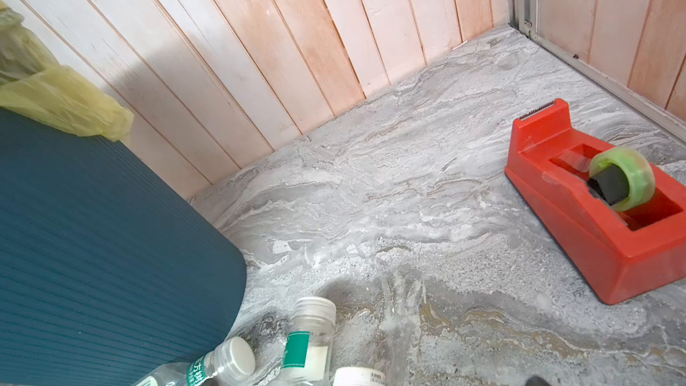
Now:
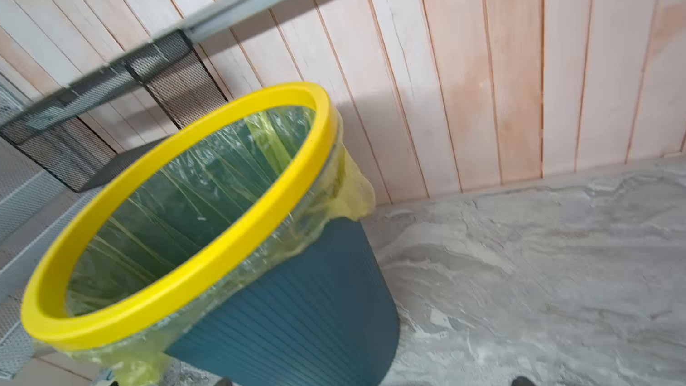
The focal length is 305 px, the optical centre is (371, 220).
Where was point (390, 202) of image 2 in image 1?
[238, 167]
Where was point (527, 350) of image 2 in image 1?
[354, 238]
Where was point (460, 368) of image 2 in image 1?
[299, 280]
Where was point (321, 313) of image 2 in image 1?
[59, 245]
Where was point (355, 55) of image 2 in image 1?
[118, 5]
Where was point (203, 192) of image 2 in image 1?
out of view
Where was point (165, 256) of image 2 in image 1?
out of view
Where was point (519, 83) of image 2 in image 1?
[301, 3]
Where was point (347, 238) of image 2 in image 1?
[73, 158]
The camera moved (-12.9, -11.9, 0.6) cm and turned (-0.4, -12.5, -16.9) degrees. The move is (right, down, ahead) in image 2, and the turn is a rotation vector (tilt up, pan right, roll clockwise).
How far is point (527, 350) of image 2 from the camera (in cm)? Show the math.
Same point in image 1: (354, 238)
Lens distortion: small, but non-square pixels can throw off triangulation
Estimated depth ≈ 35.1 cm
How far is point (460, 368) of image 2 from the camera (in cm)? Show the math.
Same point in image 1: (299, 280)
Lens distortion: small, but non-square pixels can throw off triangulation
Estimated depth ≈ 36.5 cm
